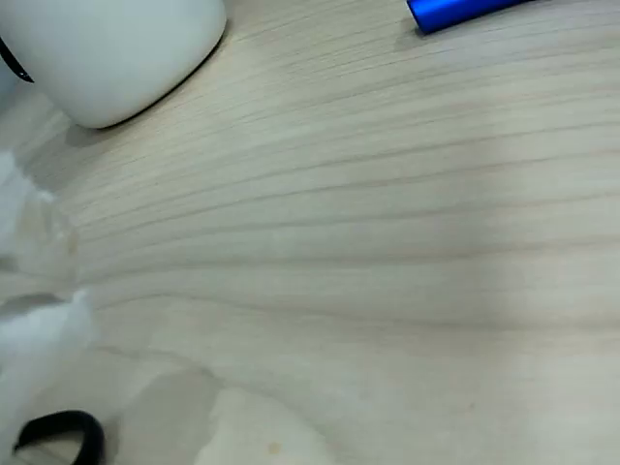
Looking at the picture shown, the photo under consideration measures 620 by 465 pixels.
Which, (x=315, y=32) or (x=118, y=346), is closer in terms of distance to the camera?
(x=118, y=346)

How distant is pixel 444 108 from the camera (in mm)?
131

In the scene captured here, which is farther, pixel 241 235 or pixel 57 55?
pixel 57 55

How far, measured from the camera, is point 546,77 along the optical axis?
11.8cm

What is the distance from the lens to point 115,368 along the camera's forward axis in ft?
0.424

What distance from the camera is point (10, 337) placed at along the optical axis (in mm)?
168

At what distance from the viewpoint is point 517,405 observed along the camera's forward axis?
0.079 meters

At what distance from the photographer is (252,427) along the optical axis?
0.099 metres

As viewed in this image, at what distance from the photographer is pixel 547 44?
0.125m

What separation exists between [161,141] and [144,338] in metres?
0.095

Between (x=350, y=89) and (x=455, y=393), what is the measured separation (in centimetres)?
9.9

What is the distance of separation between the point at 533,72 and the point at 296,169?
64 mm

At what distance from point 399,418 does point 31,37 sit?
7.65 inches

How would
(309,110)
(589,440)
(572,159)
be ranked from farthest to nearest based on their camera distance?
(309,110) → (572,159) → (589,440)

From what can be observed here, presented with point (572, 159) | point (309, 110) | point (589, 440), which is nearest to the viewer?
point (589, 440)

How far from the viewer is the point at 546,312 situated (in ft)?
0.283

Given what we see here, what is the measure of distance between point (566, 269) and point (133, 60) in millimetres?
185

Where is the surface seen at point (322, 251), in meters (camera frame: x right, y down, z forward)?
(-0.003, 0.001, 0.121)

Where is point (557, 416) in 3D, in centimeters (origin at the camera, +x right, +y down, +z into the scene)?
(3.2, 2.5, 7.4)

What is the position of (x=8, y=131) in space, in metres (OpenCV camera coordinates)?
(-0.307, -0.106, 0.442)

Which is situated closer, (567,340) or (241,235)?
(567,340)

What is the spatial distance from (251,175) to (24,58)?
0.430 ft

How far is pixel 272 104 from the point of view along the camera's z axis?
0.174 m
